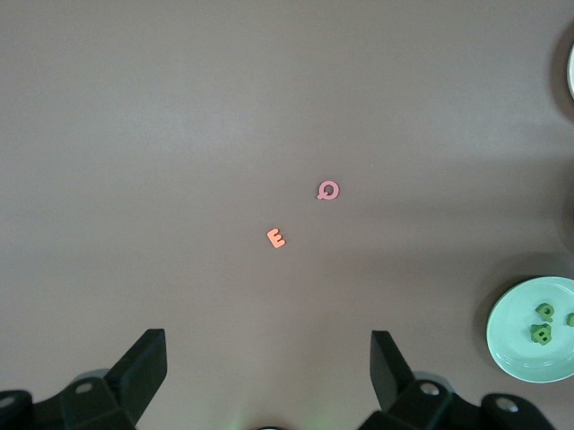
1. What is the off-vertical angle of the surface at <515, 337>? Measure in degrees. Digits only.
89
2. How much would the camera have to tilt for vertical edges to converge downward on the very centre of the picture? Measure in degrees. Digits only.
10
